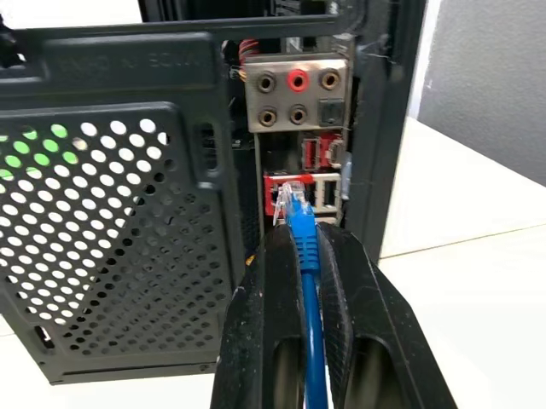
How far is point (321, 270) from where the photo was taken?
8.0 centimetres

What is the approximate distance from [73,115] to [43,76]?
0.049ft

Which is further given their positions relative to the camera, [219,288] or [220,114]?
[219,288]

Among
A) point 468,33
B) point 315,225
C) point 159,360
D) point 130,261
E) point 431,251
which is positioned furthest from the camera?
point 468,33

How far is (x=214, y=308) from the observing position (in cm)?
18.1

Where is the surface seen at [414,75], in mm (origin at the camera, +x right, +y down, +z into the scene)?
(56, -49, 128)

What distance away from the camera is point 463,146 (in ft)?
1.636

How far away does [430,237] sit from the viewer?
1.016ft

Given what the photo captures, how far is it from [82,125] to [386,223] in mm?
138

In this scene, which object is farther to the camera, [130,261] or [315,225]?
[130,261]

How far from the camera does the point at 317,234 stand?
0.091m

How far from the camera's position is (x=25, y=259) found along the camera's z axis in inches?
6.02

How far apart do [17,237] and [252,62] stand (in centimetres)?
12.6

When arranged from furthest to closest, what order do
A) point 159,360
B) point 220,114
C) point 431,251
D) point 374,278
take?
point 431,251, point 159,360, point 220,114, point 374,278

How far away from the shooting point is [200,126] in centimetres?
12.8

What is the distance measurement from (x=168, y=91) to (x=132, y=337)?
139 mm

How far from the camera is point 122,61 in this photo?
11.2cm

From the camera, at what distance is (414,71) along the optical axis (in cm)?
12.7

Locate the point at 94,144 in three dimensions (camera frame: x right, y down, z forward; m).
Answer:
(-0.066, -0.023, 0.126)

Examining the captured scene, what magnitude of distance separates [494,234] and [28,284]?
0.364m

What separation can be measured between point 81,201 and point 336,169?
0.108 metres

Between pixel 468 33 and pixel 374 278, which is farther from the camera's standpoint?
pixel 468 33

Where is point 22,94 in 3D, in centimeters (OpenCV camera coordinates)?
(-8.5, -3.8, 11.6)
